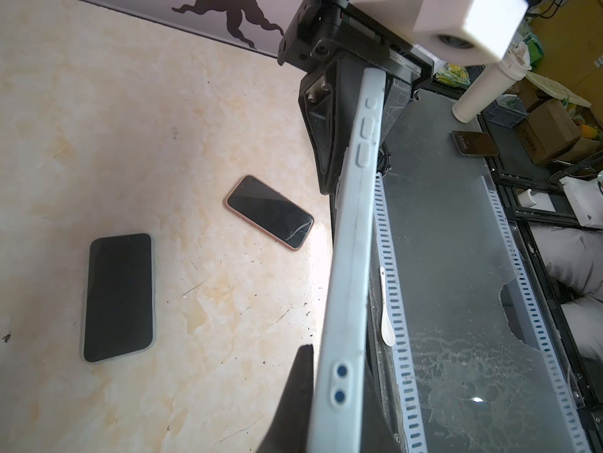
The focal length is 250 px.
Prompt: What's the camera depth reading for point column 351, row 172 in inches?
Response: approx. 3.3 in

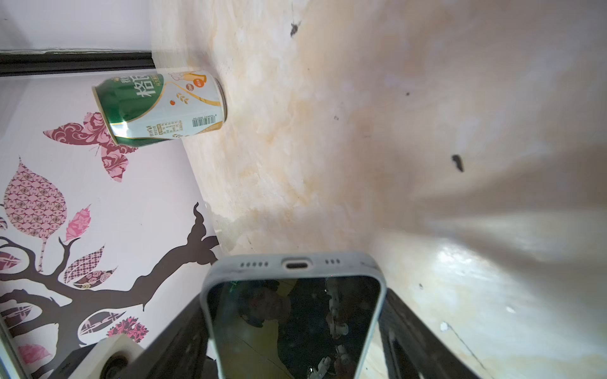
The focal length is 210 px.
Prompt: What's the camera depth reading for point column 519, row 306 in inches?
Response: approx. 3.2 in

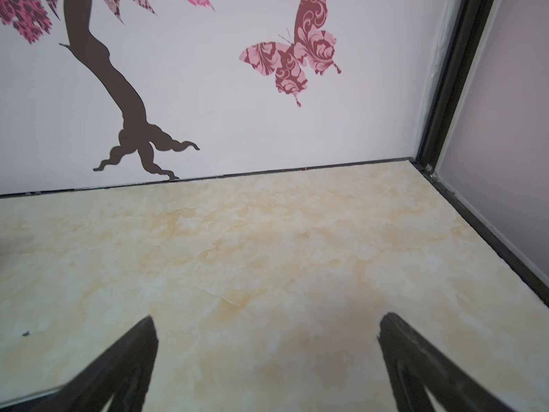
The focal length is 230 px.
Prompt: What's the camera depth reading for point column 58, row 336 in inches?
Response: approx. 10.2 in

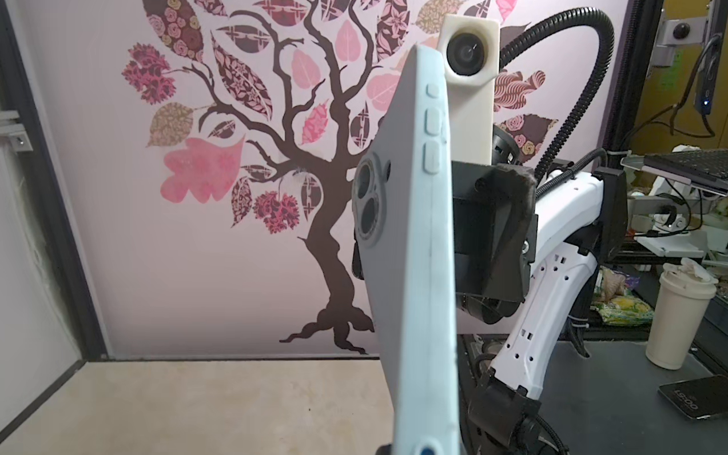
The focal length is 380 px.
Prompt: What's the camera depth reading for point column 287, row 50 in inches?
Response: approx. 28.2 in

